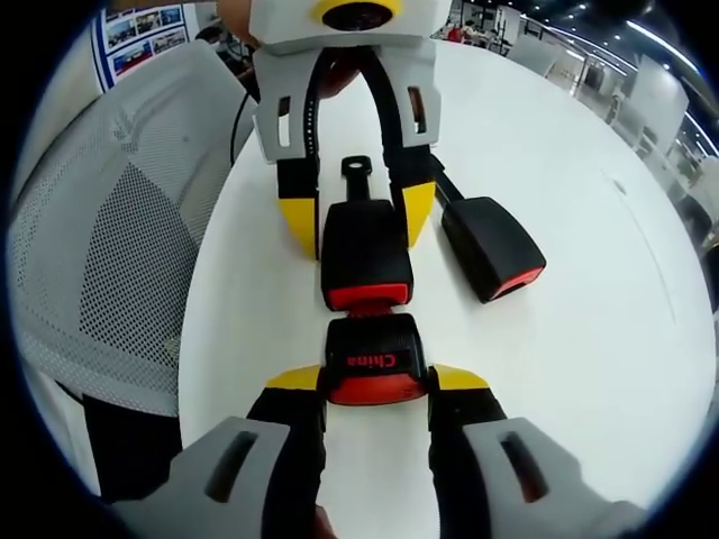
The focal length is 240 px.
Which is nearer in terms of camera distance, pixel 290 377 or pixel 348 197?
pixel 290 377

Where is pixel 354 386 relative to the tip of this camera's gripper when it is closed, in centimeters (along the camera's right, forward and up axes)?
(-0.9, -2.1, 0.5)

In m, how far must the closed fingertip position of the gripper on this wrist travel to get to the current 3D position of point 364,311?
0.04

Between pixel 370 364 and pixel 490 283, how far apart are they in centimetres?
8.5

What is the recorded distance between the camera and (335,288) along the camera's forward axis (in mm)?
125

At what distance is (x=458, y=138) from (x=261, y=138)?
0.793 feet

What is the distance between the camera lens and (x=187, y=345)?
0.14m

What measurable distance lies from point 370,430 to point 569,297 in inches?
7.53

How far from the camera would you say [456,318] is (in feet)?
0.48

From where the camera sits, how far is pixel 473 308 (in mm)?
150

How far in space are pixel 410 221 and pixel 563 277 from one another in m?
0.15

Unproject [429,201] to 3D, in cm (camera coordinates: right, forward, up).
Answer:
(3.9, 13.9, 4.1)

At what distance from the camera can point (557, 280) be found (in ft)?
0.52

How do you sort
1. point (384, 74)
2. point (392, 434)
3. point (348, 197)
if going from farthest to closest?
point (348, 197), point (392, 434), point (384, 74)

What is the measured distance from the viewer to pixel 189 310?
0.15m

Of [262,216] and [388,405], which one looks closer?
[388,405]

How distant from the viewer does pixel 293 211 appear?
0.425 feet

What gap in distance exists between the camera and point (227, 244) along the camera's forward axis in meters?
0.18

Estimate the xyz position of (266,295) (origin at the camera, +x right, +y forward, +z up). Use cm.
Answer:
(-6.9, 15.7, -1.9)

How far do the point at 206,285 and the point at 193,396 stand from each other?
8.8cm

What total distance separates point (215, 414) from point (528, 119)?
575 mm

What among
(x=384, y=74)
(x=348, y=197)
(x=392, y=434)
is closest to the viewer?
(x=384, y=74)

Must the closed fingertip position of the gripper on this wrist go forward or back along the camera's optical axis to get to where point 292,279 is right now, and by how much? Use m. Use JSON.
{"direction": "forward", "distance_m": 0.038}

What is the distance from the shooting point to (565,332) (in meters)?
0.14

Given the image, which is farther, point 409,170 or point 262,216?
point 262,216

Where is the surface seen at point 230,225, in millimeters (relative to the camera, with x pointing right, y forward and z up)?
(-124, 191, 40)

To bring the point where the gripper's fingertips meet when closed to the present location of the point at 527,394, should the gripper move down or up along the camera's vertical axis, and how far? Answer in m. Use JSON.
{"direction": "down", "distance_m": 0.023}
